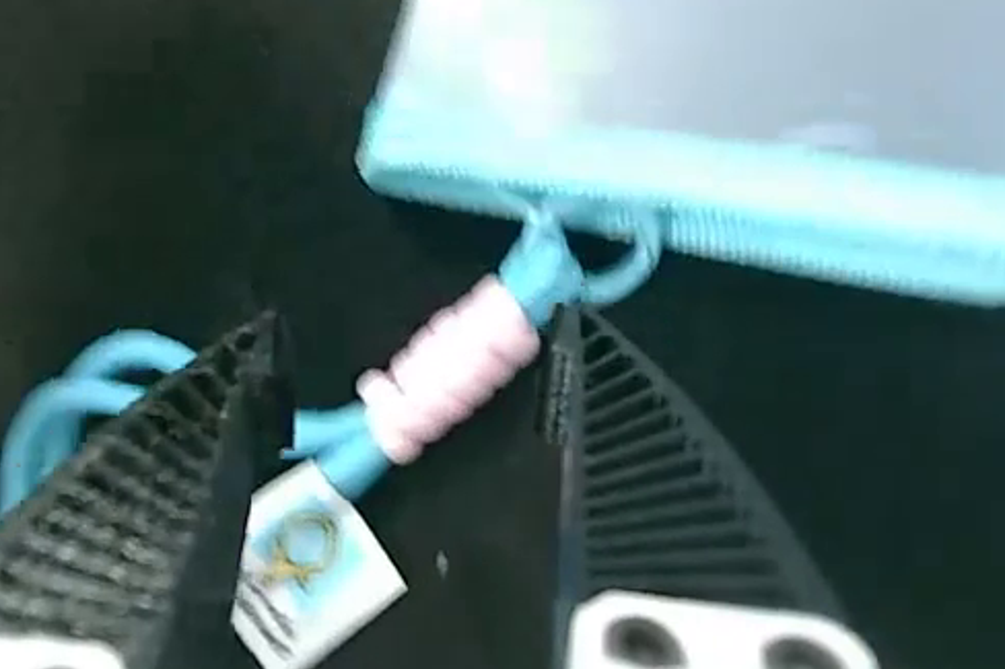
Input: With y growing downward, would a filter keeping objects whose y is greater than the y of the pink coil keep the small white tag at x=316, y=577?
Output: yes
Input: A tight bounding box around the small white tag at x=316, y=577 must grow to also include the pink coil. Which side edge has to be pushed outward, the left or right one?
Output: right
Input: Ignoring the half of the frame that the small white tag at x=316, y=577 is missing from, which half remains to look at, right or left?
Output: left
